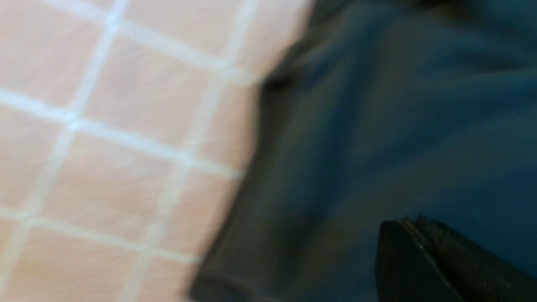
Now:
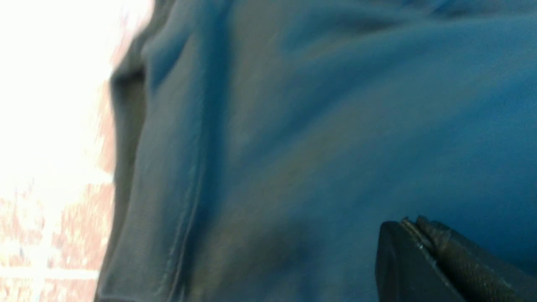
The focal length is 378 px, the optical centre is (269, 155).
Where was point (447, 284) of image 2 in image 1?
on the gripper
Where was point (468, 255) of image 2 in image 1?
on the gripper
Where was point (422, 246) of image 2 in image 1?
on the gripper
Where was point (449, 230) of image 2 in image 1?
on the gripper
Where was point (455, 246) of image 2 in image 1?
on the gripper
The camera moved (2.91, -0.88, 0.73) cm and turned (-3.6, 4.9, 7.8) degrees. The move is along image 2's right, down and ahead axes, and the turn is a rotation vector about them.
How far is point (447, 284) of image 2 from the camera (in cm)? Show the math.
Same point in image 1: it moves with the camera, so can't triangulate
Estimated depth ≈ 8.8 cm
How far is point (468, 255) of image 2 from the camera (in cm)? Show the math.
Same point in image 1: it moves with the camera, so can't triangulate
Estimated depth ≈ 9.6 cm
